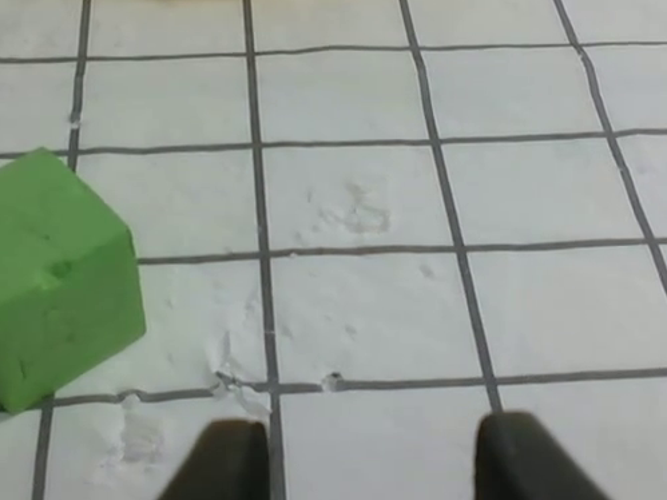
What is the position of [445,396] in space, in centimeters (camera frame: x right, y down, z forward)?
(2.4, 3.2, 26.6)

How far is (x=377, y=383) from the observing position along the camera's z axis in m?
0.268

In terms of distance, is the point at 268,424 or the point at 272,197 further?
the point at 272,197

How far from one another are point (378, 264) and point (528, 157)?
57mm

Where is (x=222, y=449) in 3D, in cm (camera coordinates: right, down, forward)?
(-1.0, 1.8, 10.8)

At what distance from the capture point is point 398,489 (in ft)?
0.817

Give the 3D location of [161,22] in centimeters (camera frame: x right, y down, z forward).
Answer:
(-5.1, -6.8, 35.7)

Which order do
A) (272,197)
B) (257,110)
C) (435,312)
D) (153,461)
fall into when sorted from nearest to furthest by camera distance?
(153,461), (435,312), (272,197), (257,110)

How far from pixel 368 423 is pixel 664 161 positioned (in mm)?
119

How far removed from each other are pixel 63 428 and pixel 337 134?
113 mm

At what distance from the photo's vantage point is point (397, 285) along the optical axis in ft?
0.944

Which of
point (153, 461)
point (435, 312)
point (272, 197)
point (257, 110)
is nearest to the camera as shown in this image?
point (153, 461)

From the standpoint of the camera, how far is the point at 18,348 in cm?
24.4

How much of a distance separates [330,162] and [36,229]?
3.71 inches

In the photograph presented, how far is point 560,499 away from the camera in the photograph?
98mm

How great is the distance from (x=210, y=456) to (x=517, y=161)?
8.89 inches

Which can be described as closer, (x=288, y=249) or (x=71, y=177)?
(x=71, y=177)

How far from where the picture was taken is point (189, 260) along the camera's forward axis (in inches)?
11.46

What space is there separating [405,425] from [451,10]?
15.5cm

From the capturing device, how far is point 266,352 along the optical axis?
273 millimetres

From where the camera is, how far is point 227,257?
0.958 feet

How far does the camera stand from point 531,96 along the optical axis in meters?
0.339
